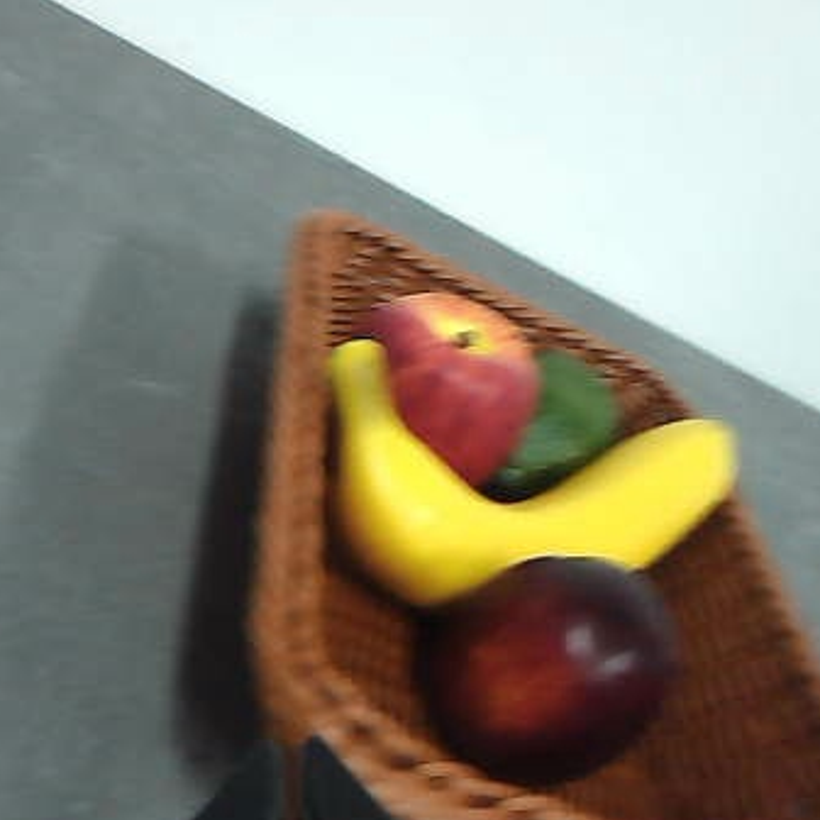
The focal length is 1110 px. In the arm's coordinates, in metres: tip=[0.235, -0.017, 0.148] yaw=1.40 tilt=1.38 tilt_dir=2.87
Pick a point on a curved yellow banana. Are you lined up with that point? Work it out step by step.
Curved yellow banana: at (506, 518)
Spot straight below the gripper: below the image
Gap right in the image ≈ 0.104 m
Gap up in the image ≈ 0.205 m
Image right, in the arm's axes = (cos(yaw), sin(yaw)) = (cos(1.40), sin(1.40)) = (0.170, 0.985)
Image up, in the arm's axes = (-sin(yaw), cos(yaw)) = (-0.985, 0.170)
Move = gap right × image right + gap up × image up = 0.104 × (0.170, 0.985) + 0.205 × (-0.985, 0.170) = (-0.184, 0.137) m
Target = tip + move = (0.235, -0.017) + (-0.184, 0.137) = (0.051, 0.120) m
Distance to move = √((-0.184)² + 0.137²) = 0.229 m
Lined up (within 0.02 m)? 0.229 ≥ 0.02, so no
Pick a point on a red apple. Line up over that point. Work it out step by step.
Red apple: at (462, 381)
Spot straight below the gripper: below the image
Gap right in the image ≈ 0.078 m
Gap up in the image ≈ 0.237 m
Image right, in the arm's axes = (cos(yaw), sin(yaw)) = (cos(1.40), sin(1.40)) = (0.170, 0.985)
Image up, in the arm's axes = (-sin(yaw), cos(yaw)) = (-0.985, 0.170)
Move = gap right × image right + gap up × image up = 0.078 × (0.170, 0.985) + 0.237 × (-0.985, 0.170) = (-0.220, 0.117) m
Target = tip + move = (0.235, -0.017) + (-0.220, 0.117) = (0.015, 0.100) m
Distance to move = √((-0.220)² + 0.117²) = 0.249 m
Already lined up (within 0.02 m)? 0.249 ≥ 0.02, so no
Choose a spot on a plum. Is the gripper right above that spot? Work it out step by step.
Plum: at (547, 660)
Spot straight below the gripper: below the image
Gap right in the image ≈ 0.107 m
Gap up in the image ≈ 0.141 m
Image right, in the arm's axes = (cos(yaw), sin(yaw)) = (cos(1.40), sin(1.40)) = (0.170, 0.985)
Image up, in the arm's axes = (-sin(yaw), cos(yaw)) = (-0.985, 0.170)
Move = gap right × image right + gap up × image up = 0.107 × (0.170, 0.985) + 0.141 × (-0.985, 0.170) = (-0.121, 0.129) m
Target = tip + move = (0.235, -0.017) + (-0.121, 0.129) = (0.114, 0.112) m
Distance to move = √((-0.121)² + 0.129²) = 0.177 m
Lined up (within 0.02 m)? 0.177 ≥ 0.02, so no
